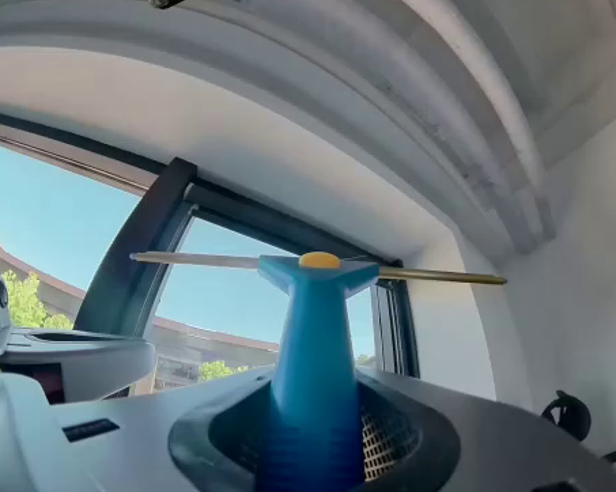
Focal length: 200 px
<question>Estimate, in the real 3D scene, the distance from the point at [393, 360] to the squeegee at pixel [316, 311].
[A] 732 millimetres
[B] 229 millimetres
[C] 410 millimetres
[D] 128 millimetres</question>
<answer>A</answer>
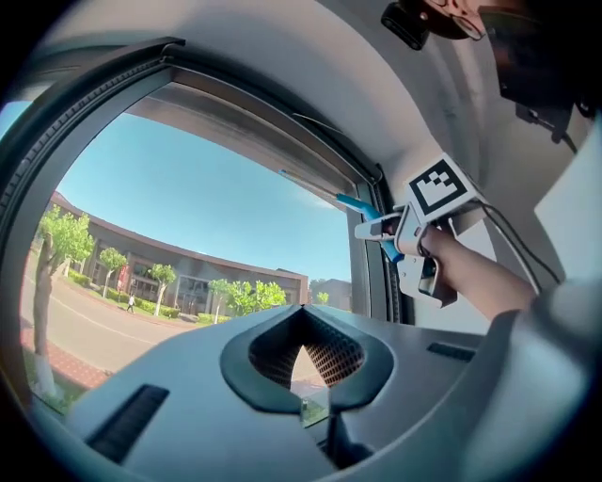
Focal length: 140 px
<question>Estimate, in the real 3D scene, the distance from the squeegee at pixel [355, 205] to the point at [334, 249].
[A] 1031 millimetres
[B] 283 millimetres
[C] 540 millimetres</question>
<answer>B</answer>
